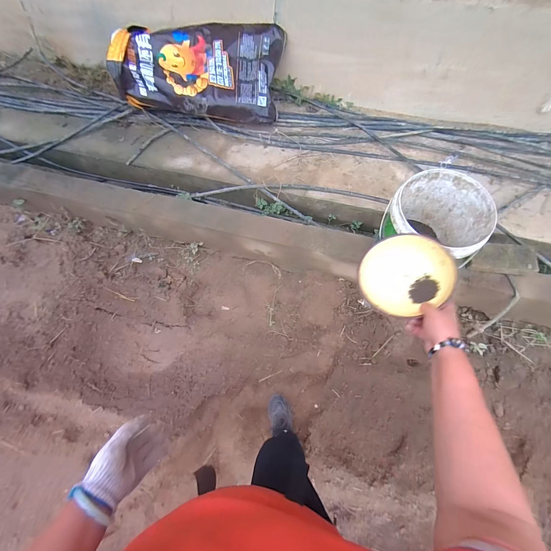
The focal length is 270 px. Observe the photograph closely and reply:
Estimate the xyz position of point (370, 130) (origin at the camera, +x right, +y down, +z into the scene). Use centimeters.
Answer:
(49.3, -74.9, 141.7)

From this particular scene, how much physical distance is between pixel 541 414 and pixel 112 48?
2423 mm

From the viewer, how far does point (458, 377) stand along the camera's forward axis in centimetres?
40.1

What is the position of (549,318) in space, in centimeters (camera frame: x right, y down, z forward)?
(120.9, 19.1, 119.0)

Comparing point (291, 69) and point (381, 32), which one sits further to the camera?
point (291, 69)

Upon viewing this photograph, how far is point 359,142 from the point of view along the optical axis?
140.4 centimetres

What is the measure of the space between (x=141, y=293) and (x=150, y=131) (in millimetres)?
864

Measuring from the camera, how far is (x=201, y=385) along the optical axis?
1242mm

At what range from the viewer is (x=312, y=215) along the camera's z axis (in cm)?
136.0

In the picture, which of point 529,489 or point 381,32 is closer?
point 529,489

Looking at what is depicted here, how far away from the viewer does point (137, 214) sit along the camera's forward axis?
136.1 cm

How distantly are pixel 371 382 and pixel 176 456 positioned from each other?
0.905 m

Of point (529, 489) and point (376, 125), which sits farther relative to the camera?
point (376, 125)

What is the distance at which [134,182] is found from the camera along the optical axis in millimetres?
1510

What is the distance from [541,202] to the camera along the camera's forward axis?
1216 mm

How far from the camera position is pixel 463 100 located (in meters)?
1.363

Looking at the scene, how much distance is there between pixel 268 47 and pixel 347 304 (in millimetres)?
1299

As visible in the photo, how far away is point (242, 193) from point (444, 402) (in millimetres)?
1298

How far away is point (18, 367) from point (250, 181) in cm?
135.8

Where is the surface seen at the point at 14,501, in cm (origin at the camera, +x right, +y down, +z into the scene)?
(-105.2, 91.4, 112.9)

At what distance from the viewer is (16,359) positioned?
50.69 inches
